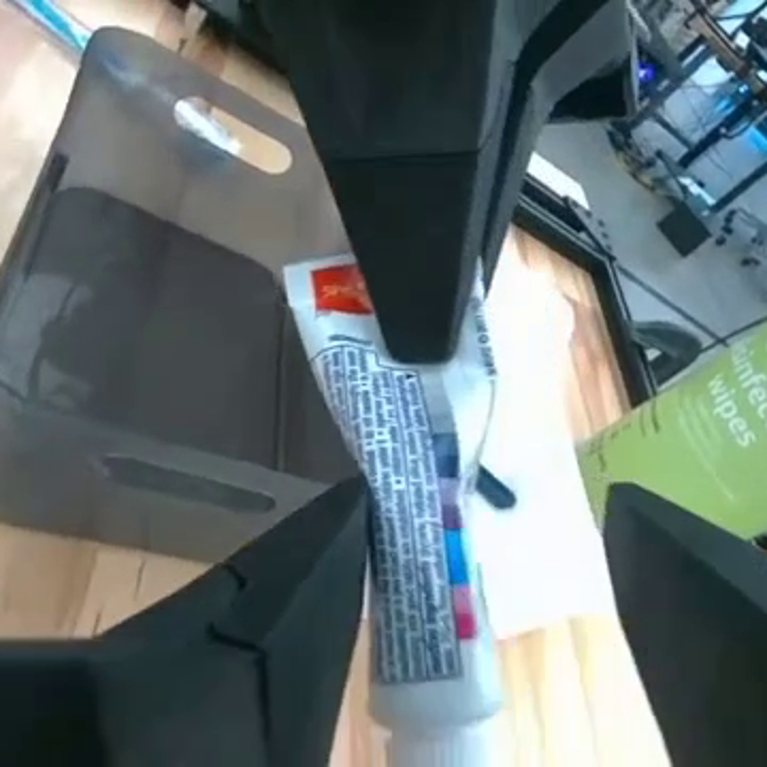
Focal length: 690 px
Which side of the photo, bottom or top, should a crop start from so that the tube at pixel <412, 408> disappears before the red label at pixel <337, 280>?
[A] bottom
[B] top
=> A
Trimming the image upward from its lower edge, which of the red label at pixel <337, 280> or the tube at pixel <412, 408> is the last to be trimmed off?
[A] the red label
[B] the tube
=> A
